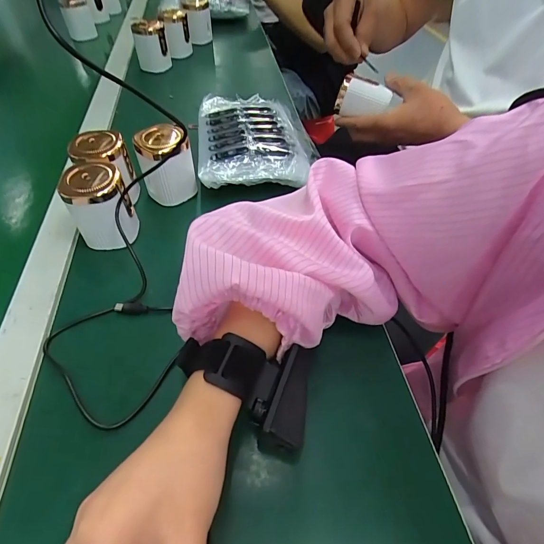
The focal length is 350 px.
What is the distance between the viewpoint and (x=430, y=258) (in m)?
0.253

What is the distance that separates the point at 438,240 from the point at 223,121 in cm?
34.0

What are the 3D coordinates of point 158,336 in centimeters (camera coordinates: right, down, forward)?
(-10.1, 5.7, 31.0)

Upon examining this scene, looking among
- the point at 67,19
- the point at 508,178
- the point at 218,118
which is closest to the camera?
the point at 508,178

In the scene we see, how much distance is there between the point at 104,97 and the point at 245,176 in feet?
1.573

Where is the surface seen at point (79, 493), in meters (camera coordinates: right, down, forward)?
(-0.127, 0.147, 0.230)

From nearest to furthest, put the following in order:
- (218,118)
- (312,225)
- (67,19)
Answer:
(312,225) < (218,118) < (67,19)

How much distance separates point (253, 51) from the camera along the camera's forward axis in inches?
31.28

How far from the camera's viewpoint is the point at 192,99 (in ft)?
2.557

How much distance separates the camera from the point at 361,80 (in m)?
0.514

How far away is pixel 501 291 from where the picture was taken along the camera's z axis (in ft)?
0.823

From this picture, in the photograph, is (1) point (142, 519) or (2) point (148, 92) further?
(2) point (148, 92)

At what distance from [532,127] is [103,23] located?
0.959 meters

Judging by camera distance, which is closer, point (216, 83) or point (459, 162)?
point (459, 162)

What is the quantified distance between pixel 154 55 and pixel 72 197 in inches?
17.20

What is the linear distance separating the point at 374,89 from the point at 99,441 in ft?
1.813

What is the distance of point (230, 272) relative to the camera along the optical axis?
8.43 inches

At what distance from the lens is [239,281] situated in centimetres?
21.0

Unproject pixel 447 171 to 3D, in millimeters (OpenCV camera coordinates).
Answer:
(117, -67, 231)

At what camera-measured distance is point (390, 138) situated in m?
0.520

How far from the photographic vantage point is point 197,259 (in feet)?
0.742

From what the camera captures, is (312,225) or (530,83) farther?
(530,83)

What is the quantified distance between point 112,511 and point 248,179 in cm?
33.1
